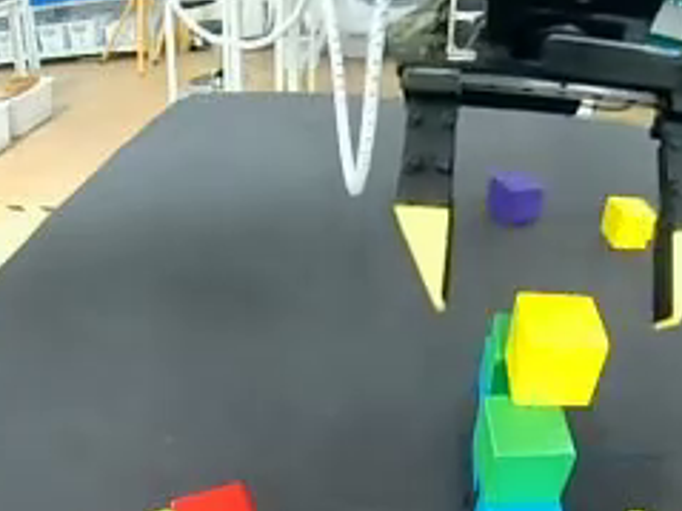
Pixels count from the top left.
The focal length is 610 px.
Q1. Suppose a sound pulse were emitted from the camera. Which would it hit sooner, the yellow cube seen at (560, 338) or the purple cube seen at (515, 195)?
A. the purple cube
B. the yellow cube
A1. B. the yellow cube

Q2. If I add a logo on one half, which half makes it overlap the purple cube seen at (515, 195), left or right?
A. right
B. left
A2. A. right

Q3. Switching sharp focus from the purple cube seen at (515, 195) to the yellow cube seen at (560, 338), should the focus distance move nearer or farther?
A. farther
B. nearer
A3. B. nearer

